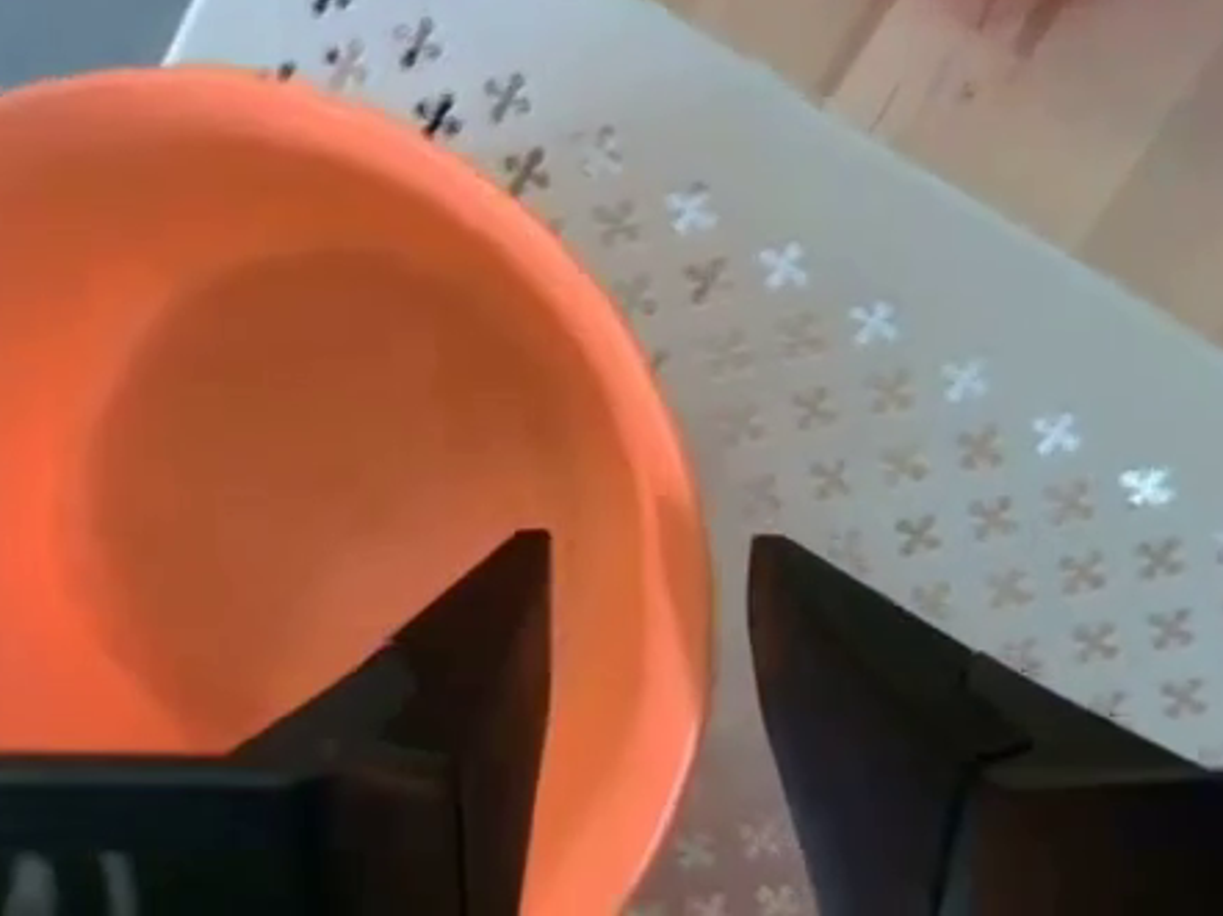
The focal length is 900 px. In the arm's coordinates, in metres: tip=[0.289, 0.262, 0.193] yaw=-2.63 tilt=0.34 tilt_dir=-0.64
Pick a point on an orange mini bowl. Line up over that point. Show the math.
Orange mini bowl: at (167, 446)
Where the gripper would land: (668, 581)
Gap right in the picture ≈ -0.086 m
Gap up in the picture ≈ 0.015 m
Picture right, in the arm's axes = (cos(yaw), sin(yaw)) = (cos(-2.63), sin(-2.63)) = (-0.872, -0.490)
Picture up, in the arm's axes = (-sin(yaw), cos(yaw)) = (0.490, -0.872)
Move = gap right * picture right + gap up * picture up = -0.086 * (-0.872, -0.490) + 0.015 * (0.490, -0.872) = (0.082, 0.029) m
New position = tip + move = (0.289, 0.262) + (0.082, 0.029) = (0.371, 0.291) m
Length of the move = sqrt(0.082^2 + 0.029^2) = 0.087 m
Lined up already (within 0.02 m)? 0.087 >= 0.02, so no
